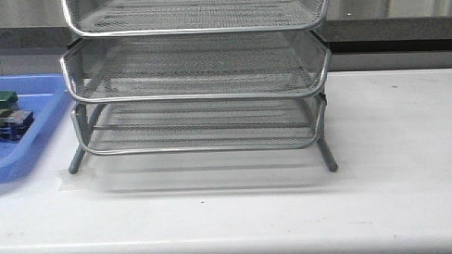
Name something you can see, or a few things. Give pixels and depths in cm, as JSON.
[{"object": "red emergency stop button", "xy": [7, 124], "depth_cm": 57.0}, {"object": "grey stone counter", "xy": [380, 11], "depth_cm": 140.6}]
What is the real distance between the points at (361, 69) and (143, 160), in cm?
48.9
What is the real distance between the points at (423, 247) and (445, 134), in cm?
24.0
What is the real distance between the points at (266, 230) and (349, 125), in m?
0.263
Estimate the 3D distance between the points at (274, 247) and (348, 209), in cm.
9.1
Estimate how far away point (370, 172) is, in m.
0.497
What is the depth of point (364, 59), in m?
0.834
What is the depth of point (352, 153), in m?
0.536
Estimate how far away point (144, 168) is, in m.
0.516
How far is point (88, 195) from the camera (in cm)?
46.4
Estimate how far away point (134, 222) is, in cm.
41.7
